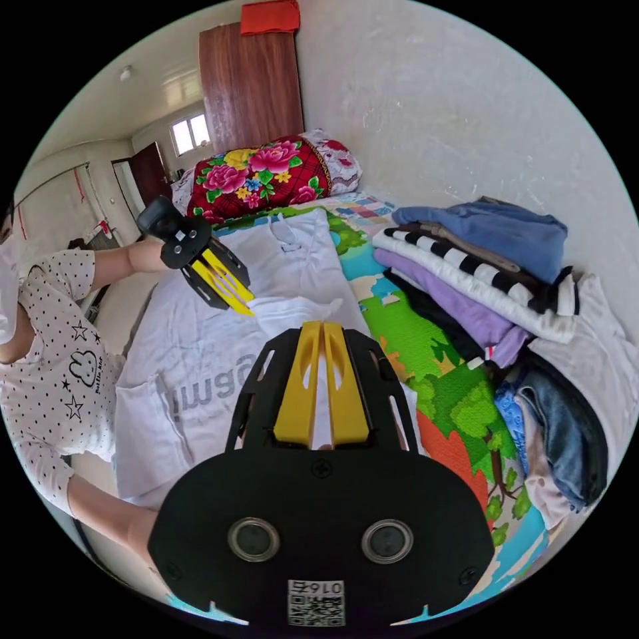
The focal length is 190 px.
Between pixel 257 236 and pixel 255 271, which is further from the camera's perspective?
pixel 257 236

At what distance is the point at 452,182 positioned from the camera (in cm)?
34.0

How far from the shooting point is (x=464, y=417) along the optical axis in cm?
17.8

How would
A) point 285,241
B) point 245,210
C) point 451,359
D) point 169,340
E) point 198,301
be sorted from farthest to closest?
point 245,210 > point 285,241 > point 198,301 > point 169,340 > point 451,359

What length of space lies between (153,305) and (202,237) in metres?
0.340

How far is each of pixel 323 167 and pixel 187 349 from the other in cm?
78.3

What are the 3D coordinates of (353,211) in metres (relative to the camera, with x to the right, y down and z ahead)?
(0.117, -0.415, 0.606)

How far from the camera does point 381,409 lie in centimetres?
6.6

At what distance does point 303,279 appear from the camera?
0.350m

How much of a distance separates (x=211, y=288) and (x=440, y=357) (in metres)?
0.320

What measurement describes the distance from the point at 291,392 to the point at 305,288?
27.7cm

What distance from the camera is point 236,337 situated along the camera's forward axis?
276mm

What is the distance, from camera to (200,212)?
21.14 inches

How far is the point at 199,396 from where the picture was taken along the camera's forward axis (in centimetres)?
21.5

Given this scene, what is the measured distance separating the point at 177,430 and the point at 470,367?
0.417m

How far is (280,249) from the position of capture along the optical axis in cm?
43.2

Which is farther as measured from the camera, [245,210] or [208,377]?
[245,210]

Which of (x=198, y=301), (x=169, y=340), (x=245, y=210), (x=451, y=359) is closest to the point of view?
(x=451, y=359)

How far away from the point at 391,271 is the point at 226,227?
0.586 m

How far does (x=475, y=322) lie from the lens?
0.194 metres

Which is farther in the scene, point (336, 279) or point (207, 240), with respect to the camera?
point (336, 279)

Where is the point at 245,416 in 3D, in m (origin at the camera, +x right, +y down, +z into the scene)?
(-0.030, 0.036, 0.065)

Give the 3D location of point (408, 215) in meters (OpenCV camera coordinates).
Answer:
(0.160, -0.203, 0.290)
